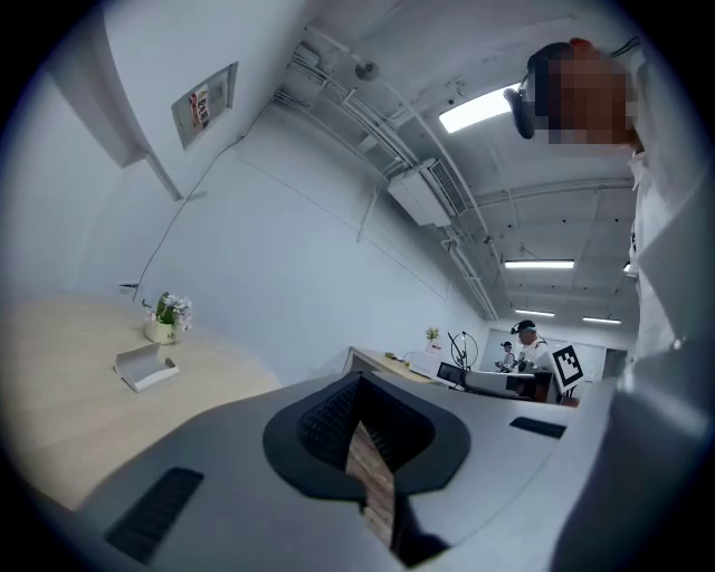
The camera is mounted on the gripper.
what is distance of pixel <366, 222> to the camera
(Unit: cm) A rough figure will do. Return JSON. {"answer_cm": 219}
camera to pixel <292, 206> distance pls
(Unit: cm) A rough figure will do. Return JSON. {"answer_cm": 160}
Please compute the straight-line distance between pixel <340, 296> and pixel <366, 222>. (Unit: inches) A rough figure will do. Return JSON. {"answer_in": 42}
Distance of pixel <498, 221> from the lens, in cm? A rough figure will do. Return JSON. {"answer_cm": 274}
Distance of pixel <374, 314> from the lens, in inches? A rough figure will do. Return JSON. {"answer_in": 95}
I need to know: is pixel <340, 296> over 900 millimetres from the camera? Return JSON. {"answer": true}
